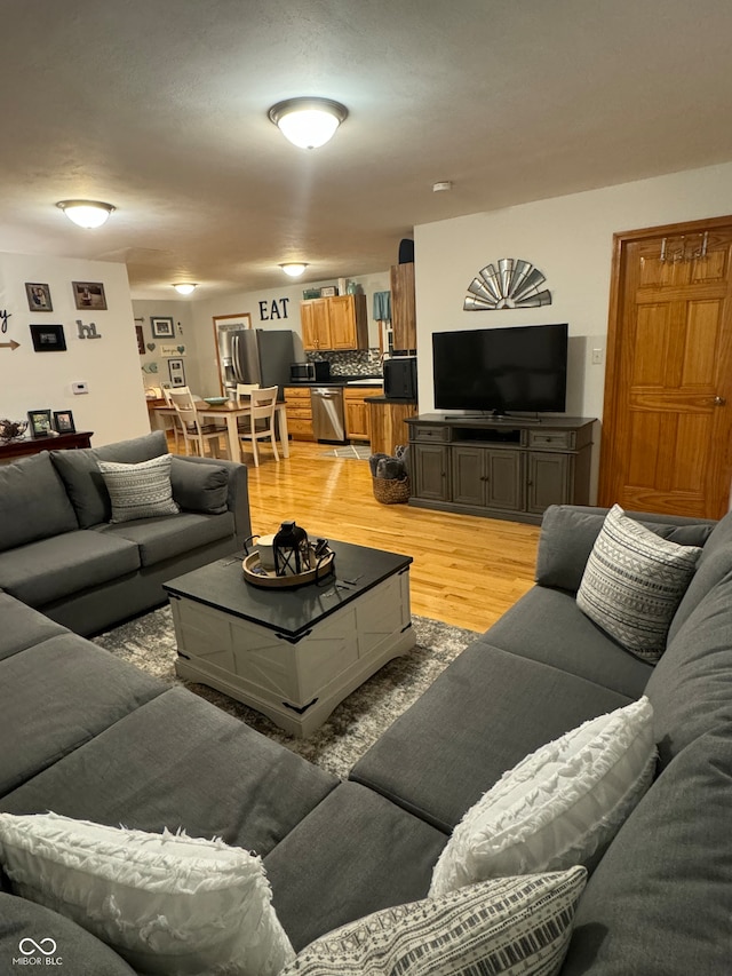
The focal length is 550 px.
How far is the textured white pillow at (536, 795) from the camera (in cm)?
82.2
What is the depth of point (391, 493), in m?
4.98
